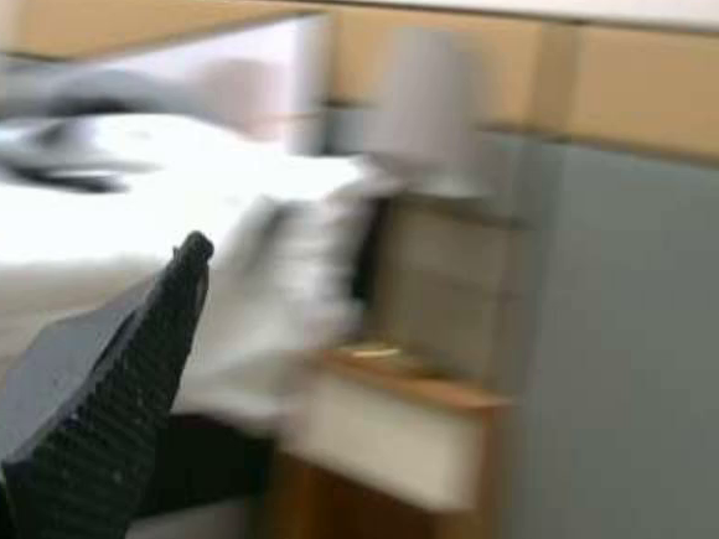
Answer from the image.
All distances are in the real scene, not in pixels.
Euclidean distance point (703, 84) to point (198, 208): 1.02 m.
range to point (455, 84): 1.27 m.
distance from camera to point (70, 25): 2.12 m.
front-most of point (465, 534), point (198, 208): Point (198, 208).
